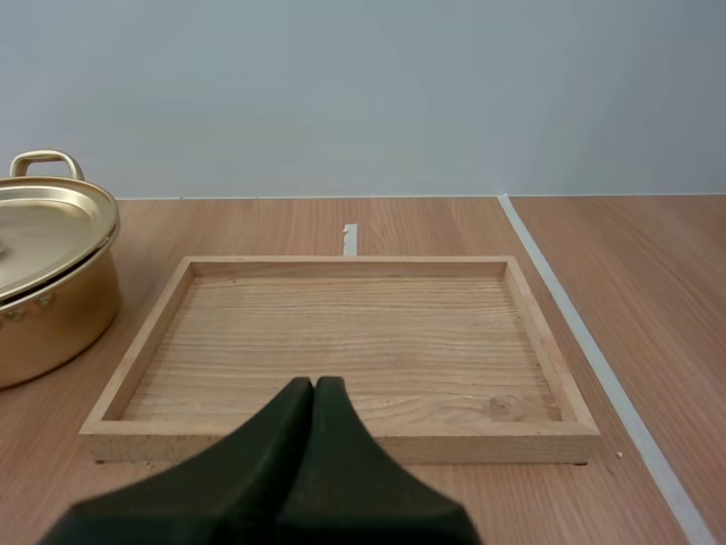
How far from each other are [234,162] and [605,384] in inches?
15.15

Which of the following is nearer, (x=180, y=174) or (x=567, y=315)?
(x=567, y=315)

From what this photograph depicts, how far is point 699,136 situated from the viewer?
17.23 inches

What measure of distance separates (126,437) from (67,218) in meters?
0.164

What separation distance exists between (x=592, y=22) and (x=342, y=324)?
0.333 metres

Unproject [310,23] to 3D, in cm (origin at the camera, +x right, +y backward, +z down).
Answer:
(-4.7, -37.1, -21.6)

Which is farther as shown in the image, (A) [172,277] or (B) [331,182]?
(B) [331,182]

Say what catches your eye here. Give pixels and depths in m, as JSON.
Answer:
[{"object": "wooden tray", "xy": [340, 329], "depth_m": 0.299}, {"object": "pot", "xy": [47, 288], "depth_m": 0.239}]

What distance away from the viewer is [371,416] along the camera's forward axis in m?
0.242

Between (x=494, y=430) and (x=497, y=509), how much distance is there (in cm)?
3.6

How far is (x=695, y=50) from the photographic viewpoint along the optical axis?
0.386 m

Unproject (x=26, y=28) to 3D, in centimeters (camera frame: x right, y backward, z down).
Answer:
(-28.9, -37.3, -21.2)

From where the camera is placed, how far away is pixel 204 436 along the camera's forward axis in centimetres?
21.8

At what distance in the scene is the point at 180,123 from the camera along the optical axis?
16.78 inches

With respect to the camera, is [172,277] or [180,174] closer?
[172,277]

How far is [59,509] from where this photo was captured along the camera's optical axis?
211 mm

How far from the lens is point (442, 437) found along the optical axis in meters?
0.217

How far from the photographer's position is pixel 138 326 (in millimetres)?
314
